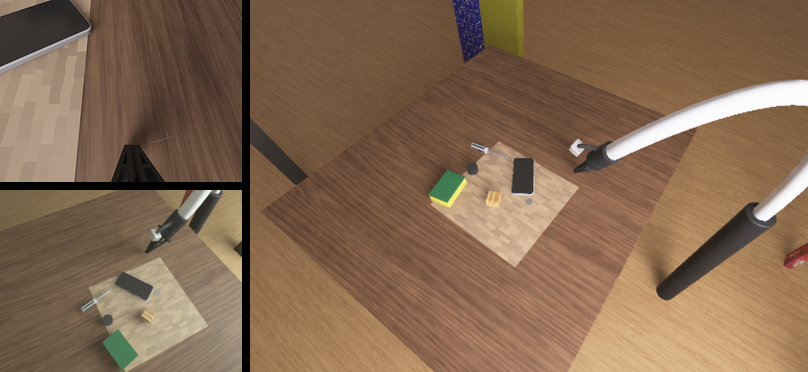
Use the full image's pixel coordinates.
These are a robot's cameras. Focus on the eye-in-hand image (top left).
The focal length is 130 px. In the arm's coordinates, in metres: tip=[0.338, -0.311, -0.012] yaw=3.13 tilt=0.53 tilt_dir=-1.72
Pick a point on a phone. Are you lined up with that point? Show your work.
Phone: at (39, 31)
Going straight down, the gripper lands at: (130, 151)
Error right in the picture ≈ -0.108 m
Error up in the picture ≈ 0.128 m
Picture right, in the arm's axes = (cos(yaw), sin(yaw)) = (cos(3.13), sin(3.13)) = (-1.000, 0.012)
Picture up, in the arm's axes = (-sin(yaw), cos(yaw)) = (-0.012, -1.000)
Move = error right * picture right + error up * picture up = -0.108 * (-1.000, 0.012) + 0.128 * (-0.012, -1.000) = (0.106, -0.129) m
Target = tip + move = (0.338, -0.311) + (0.106, -0.129) = (0.444, -0.440) m
Distance to move = sqrt(0.106^2 + (-0.129)^2) = 0.167 m
Lined up (within 0.02 m)? 0.167 >= 0.02, so no
